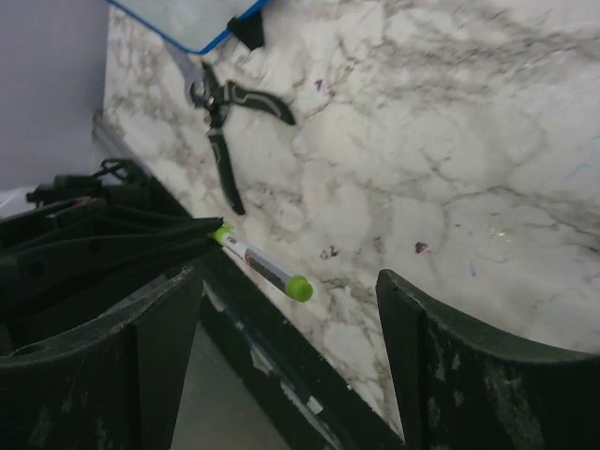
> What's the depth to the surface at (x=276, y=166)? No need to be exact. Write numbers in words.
three hundred forty-five millimetres
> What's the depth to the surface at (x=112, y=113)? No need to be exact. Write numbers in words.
six hundred forty-four millimetres
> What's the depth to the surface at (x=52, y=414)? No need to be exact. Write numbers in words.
sixty-one millimetres
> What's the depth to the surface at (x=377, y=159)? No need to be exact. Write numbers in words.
two hundred sixty-four millimetres
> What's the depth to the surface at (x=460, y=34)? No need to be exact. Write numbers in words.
two hundred thirteen millimetres
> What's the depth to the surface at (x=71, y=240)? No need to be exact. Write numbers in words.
one hundred eighty-nine millimetres
